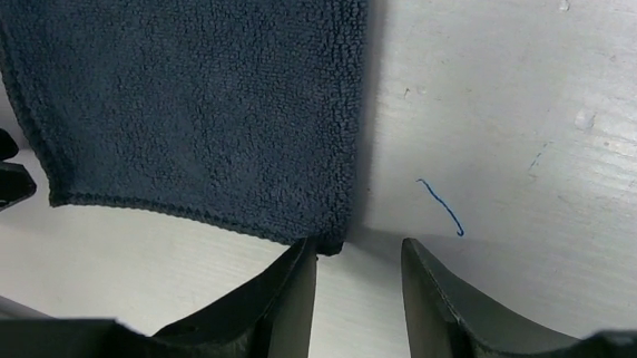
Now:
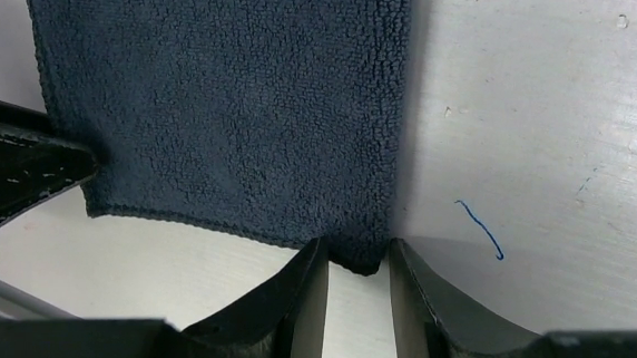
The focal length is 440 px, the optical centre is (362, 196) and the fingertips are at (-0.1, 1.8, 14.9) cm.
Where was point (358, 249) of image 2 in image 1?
[322, 231]
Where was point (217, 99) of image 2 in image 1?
[182, 85]
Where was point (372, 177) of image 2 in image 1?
[333, 158]
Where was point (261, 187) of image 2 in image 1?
[226, 172]
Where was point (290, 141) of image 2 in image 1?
[254, 125]
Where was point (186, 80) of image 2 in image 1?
[150, 66]
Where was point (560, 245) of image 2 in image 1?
[516, 220]
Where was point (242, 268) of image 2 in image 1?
[211, 254]
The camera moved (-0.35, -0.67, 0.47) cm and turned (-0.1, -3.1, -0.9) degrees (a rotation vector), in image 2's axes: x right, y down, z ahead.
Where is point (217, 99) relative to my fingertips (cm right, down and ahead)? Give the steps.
In image 1: (182, 85)
Lens distortion: small, but the point shifts too little to triangulate reliably
Estimated depth ≈ 14.9 cm
Right of the camera = (x - centre x) × depth / focal length = (217 - 362) × 14.9 / 440 = -4.9 cm
Down from the camera = (y - centre y) × depth / focal length = (99 - 196) × 14.9 / 440 = -3.3 cm
Offset = (right, down, depth) - fingertips = (-4.9, -3.3, 14.9) - (-0.1, 1.8, 14.9) = (-4.8, -5.1, 0.0) cm
If I closed now, would that point be between the fingertips? no
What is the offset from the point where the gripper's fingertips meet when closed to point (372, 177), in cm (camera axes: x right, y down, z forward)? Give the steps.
In image 1: (333, 158)
Lens distortion: small
Corrected for the turn = (333, 158) rotated by (0.1, 3.1, 0.9) degrees = (357, 157)
Parallax in y = 157 - 177 = -20 px
Pixels from centre = 157 - 196 = -39 px
Depth = (focal length × move down - pixels from centre × move ahead) / parallax = (440 × (-0.67) - (-39) × 0.47) / (-20) = (-294.8 - (-18.33)) / (-20) = -276.47 / (-20) = 13.8 cm
Right of the camera = (x - centre x) × depth / focal length = (372 - 362) × 13.8 / 440 = 0.3 cm
Down from the camera = (y - centre y) × depth / focal length = (177 - 196) × 13.8 / 440 = -0.6 cm
Offset = (right, down, depth) - fingertips = (0.3, -0.6, 13.8) - (-0.1, 1.8, 14.9) = (0.4, -2.4, -1.1) cm
If I closed now, would that point be between the fingertips? no
